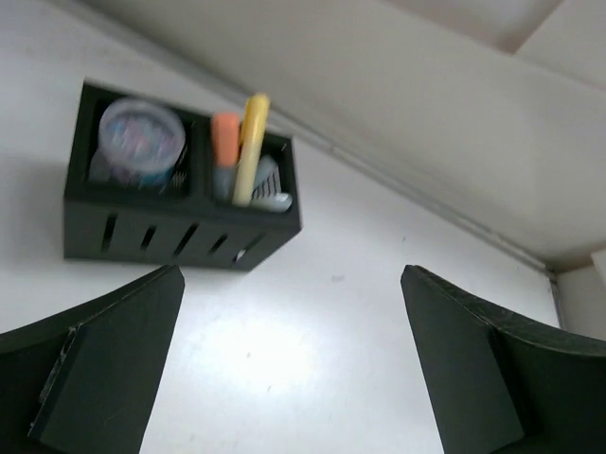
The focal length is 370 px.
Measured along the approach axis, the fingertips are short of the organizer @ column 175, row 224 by 5 in.
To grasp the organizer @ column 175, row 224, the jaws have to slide left.
